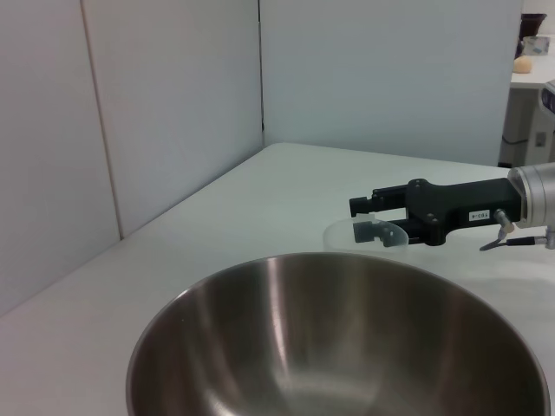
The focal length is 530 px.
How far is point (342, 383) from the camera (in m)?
0.382
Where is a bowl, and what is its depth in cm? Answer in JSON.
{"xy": [318, 334], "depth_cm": 39.3}
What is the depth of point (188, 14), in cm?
66.0
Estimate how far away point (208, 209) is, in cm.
68.0
